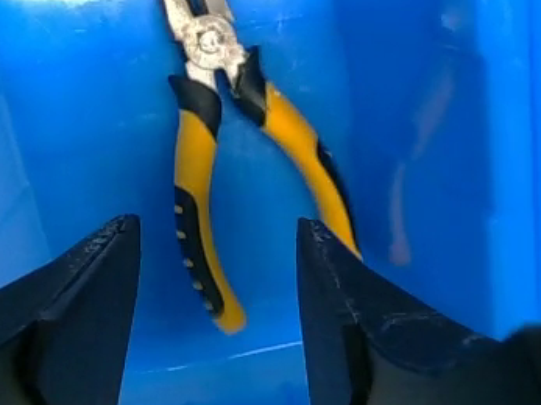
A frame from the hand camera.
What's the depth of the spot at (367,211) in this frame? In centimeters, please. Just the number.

23.8

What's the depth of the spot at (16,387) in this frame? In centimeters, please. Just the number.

7.2

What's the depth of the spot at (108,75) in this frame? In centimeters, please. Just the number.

22.0

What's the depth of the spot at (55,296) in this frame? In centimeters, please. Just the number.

9.3

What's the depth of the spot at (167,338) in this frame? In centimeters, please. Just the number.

25.9

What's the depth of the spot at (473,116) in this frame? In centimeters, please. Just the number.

14.1

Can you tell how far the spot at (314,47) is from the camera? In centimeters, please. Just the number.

22.9

